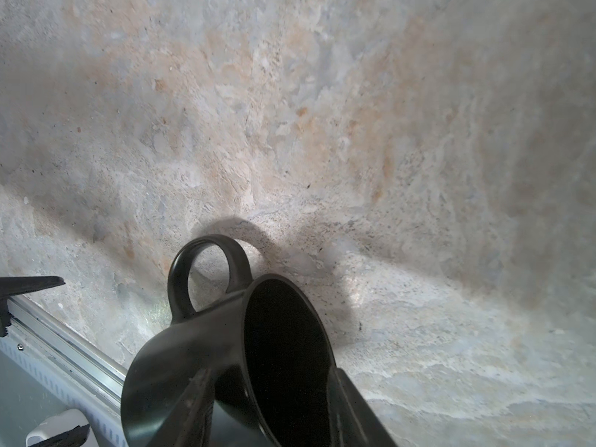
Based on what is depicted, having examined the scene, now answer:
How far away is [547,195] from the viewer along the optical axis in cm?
12.0

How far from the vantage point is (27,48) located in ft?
0.601

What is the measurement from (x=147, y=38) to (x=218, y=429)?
0.203m

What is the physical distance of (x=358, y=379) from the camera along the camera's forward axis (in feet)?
0.545

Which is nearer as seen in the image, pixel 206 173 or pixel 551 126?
pixel 551 126

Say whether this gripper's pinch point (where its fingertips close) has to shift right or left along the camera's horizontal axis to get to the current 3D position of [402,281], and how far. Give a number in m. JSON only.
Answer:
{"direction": "right", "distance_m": 0.066}

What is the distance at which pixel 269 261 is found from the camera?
0.165 metres

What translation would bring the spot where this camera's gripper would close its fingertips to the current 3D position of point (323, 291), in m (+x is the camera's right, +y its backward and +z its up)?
(0.025, -0.067, 0.015)

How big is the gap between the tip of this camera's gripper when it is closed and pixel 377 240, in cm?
8.7

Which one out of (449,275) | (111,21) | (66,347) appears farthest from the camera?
(66,347)

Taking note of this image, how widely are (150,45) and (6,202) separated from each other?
0.253 metres

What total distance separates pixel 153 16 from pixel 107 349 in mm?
289

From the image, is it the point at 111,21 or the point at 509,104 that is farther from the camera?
the point at 111,21

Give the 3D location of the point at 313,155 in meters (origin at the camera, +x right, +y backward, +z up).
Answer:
(0.008, -0.143, 0.035)

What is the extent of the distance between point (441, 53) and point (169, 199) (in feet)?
0.574

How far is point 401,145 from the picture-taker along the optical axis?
0.428ft

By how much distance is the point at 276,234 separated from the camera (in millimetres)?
159

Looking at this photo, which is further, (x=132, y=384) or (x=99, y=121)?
(x=99, y=121)

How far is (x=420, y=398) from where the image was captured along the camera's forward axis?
15.7 cm

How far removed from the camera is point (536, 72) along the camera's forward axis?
11.3 centimetres

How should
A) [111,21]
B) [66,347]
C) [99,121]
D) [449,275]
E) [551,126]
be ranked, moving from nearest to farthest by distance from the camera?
[551,126] → [449,275] → [111,21] → [99,121] → [66,347]

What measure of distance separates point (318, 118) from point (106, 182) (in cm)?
17.7

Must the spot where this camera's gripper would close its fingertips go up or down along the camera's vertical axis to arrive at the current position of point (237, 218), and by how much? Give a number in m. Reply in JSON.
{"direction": "up", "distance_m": 0.058}

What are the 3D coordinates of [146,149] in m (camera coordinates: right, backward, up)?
(-0.111, -0.173, 0.050)

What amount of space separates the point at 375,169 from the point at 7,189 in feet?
1.178

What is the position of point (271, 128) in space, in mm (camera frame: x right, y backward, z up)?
(-16, -146, 50)

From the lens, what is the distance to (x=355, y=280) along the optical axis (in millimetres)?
152
